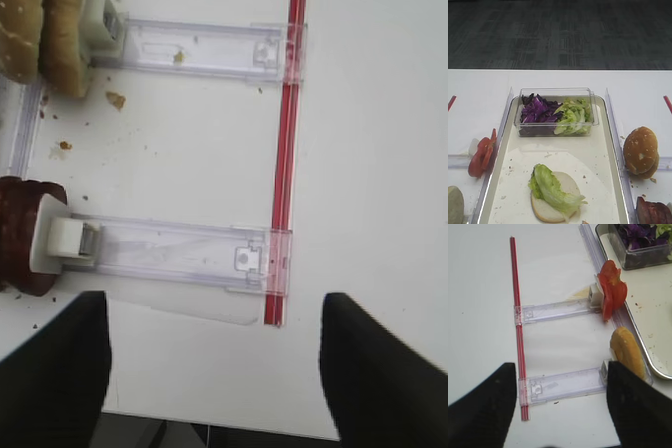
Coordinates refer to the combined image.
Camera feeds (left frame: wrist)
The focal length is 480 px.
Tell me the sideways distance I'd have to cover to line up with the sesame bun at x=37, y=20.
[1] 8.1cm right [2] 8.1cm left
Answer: 2
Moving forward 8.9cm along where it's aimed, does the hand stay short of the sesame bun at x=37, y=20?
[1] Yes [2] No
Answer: 1
